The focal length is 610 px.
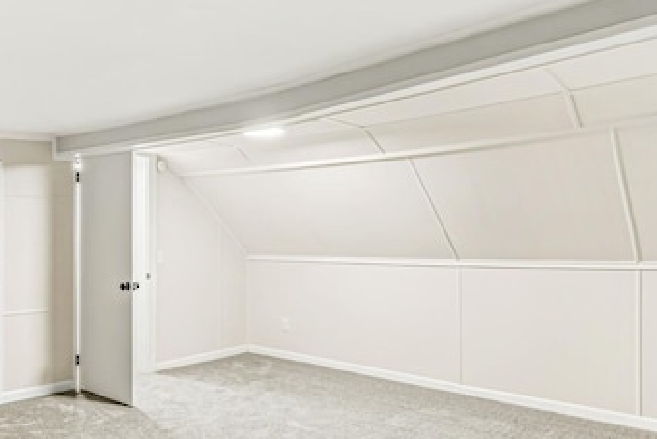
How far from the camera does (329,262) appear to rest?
19.7 feet

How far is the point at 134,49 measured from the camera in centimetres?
269

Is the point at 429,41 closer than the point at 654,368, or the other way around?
the point at 429,41

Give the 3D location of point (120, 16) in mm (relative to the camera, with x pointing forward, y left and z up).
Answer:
(2276, 792, 768)

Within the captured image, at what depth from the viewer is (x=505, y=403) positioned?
192 inches

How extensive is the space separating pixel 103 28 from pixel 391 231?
132 inches

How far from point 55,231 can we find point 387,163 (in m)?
2.77

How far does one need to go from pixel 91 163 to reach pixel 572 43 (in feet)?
12.1

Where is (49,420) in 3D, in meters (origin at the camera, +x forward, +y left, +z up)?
(4.07, 1.99, -1.44)

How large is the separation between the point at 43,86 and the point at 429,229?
3109mm

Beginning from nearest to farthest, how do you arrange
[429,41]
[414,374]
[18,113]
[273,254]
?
[429,41] → [18,113] → [414,374] → [273,254]

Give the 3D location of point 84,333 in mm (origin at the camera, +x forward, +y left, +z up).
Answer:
(4899, 2068, -965)

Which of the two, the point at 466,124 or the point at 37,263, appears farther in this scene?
the point at 37,263

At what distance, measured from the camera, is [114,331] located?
4623mm

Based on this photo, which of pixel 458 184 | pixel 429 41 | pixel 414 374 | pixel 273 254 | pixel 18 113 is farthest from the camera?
pixel 273 254

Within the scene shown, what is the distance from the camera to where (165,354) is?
578 centimetres

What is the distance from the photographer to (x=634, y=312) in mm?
4418

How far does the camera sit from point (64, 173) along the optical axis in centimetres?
497

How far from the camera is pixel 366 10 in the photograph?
94.9 inches

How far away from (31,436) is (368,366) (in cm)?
303

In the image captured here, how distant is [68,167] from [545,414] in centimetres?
420

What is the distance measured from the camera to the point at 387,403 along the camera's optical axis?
481 centimetres

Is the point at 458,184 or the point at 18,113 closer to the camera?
the point at 18,113
